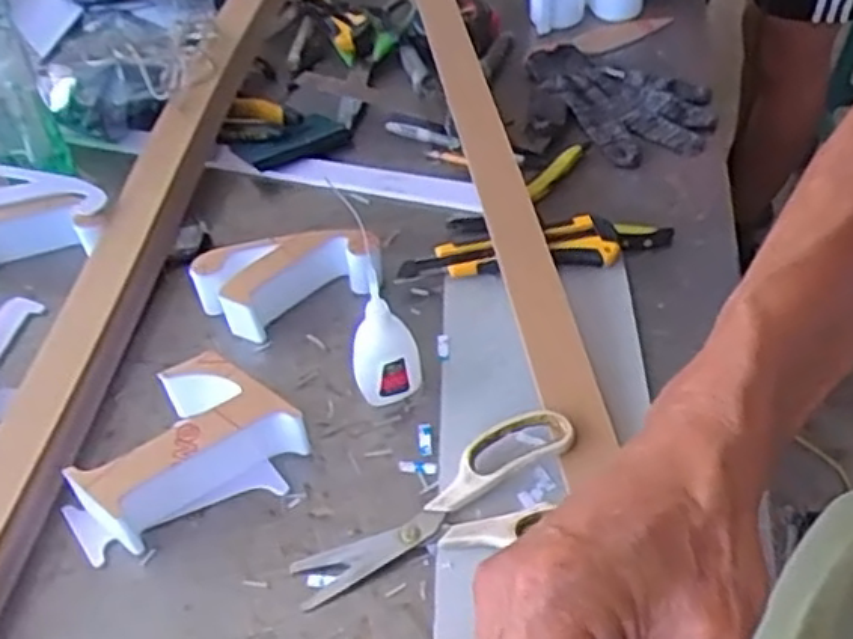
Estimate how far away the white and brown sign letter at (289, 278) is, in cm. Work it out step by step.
Opposite edges: (199, 302), (366, 267)
Physical span: about 12.9 cm
Span in the image = sqrt((366 - 199)^2 + (302 - 267)^2) = 171 px
Focal length: about 890 px
Distance from the camera = focal length * physical span / span in the image = 890 * 12.9 / 171 = 67.1 cm
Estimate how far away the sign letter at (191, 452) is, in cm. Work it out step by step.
Opposite edges: (61, 510), (300, 411)
Physical span: about 16.5 cm
Span in the image = sqrt((300 - 61)^2 + (510 - 411)^2) = 259 px
Distance from the camera = focal length * physical span / span in the image = 890 * 16.5 / 259 = 56.7 cm
